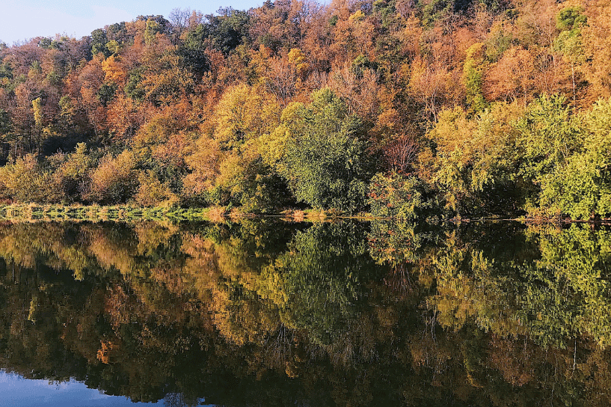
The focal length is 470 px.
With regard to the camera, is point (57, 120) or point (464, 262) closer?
point (464, 262)

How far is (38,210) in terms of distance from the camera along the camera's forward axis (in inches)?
2072

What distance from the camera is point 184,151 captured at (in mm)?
55061

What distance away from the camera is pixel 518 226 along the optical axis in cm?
2988

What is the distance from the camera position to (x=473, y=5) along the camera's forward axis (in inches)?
2684

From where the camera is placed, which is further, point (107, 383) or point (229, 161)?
point (229, 161)

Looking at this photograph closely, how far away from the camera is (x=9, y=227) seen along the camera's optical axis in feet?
119

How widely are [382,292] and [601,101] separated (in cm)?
2653

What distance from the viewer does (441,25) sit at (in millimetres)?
63757

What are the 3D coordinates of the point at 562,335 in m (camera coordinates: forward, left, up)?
(8.33, -4.56, -2.35)

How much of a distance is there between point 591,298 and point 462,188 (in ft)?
75.0

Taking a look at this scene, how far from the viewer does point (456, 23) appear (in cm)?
6383

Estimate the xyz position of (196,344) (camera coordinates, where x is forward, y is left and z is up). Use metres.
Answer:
(8.50, 1.95, -2.51)

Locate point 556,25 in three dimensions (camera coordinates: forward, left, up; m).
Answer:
(47.09, -25.54, 18.13)

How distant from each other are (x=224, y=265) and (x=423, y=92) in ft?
126

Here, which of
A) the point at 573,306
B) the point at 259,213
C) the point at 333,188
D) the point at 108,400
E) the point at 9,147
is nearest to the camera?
the point at 108,400

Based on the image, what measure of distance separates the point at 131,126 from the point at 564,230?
62.1 metres

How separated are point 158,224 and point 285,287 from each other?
2635cm

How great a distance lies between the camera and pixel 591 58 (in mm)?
40136

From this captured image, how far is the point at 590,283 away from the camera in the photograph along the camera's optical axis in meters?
12.4

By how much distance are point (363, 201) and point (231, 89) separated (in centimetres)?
2577

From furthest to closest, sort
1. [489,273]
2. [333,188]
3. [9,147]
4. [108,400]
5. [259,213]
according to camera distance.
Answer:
[9,147]
[259,213]
[333,188]
[489,273]
[108,400]

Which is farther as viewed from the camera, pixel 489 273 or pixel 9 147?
pixel 9 147
